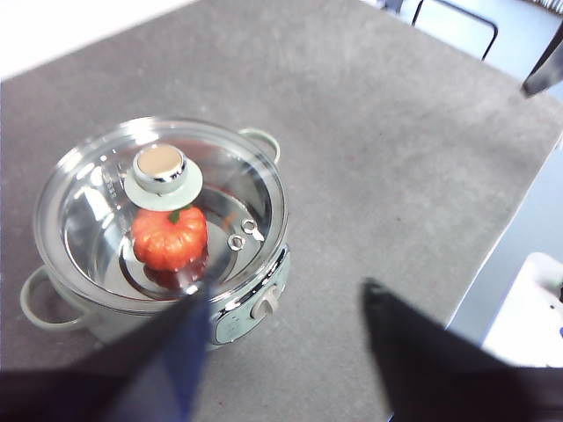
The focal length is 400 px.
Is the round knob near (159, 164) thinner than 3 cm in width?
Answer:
No.
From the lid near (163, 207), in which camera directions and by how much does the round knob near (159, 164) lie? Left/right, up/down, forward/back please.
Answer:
Left 0.1 cm, then up 3.8 cm, then back 0.8 cm.
